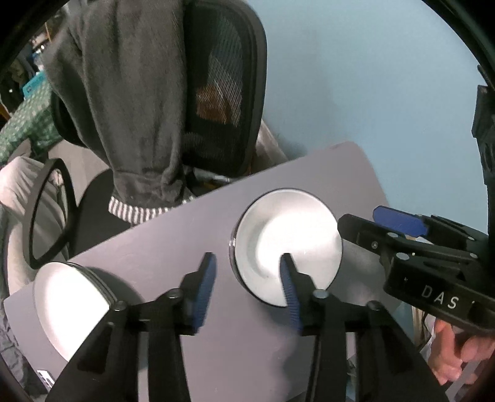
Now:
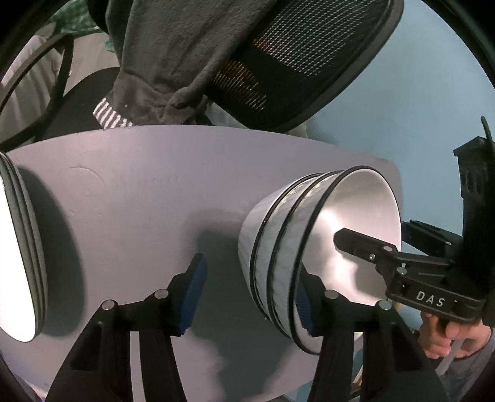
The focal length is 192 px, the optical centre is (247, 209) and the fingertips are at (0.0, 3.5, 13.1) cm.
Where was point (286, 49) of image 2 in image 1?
[214, 111]
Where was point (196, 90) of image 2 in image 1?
[175, 168]
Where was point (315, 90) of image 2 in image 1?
[245, 130]
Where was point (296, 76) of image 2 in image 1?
[229, 127]
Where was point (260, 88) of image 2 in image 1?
[214, 145]
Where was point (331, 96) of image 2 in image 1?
[256, 129]
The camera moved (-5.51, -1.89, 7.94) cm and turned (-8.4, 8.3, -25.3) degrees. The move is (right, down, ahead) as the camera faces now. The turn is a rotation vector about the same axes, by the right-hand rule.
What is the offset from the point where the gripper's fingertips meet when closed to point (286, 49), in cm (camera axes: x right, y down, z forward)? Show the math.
Same point in image 1: (214, 111)
Lens distortion: too large to triangulate
Estimated depth ~ 15.0 cm
Right of the camera ~ 4.2 cm
Down from the camera ~ -17.3 cm
Offset = (right, down, depth) - fingertips = (4.2, -17.3, 15.0) - (0.0, 3.5, 13.1) = (4.2, -20.8, 1.9) cm
Between the fingers? no
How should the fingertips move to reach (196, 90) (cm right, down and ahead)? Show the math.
Same point in image 1: (175, 168)
Lens distortion: too large to triangulate
Estimated depth ~ 24.7 cm
Right of the camera ~ -7.9 cm
Down from the camera ~ -18.4 cm
Offset = (right, down, depth) - fingertips = (-7.9, -18.4, 24.7) - (0.0, 3.5, 13.1) = (-7.9, -21.9, 11.6) cm
Between the fingers? no
